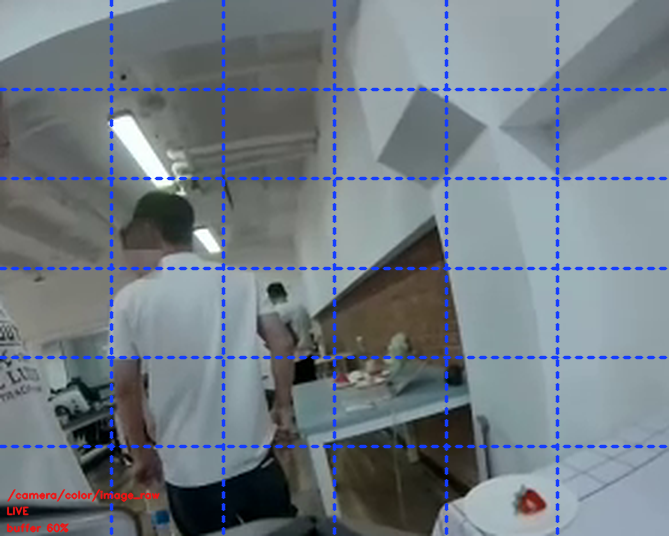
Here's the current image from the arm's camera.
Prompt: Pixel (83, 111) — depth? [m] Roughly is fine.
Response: 2.3 metres

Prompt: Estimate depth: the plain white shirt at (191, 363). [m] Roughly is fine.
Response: 0.9 metres

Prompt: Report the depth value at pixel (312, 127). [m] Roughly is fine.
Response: 3.1 metres

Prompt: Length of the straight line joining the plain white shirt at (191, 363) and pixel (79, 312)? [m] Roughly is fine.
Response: 4.9 metres

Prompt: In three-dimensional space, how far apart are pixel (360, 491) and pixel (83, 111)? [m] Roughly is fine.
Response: 3.4 metres

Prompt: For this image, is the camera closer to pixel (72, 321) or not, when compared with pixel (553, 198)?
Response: Nope

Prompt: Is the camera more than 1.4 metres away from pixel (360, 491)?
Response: Yep

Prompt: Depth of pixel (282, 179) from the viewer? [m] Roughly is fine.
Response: 4.0 metres

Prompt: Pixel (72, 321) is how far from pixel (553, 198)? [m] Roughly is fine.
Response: 5.7 metres

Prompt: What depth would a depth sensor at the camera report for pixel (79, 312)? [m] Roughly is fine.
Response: 4.4 metres

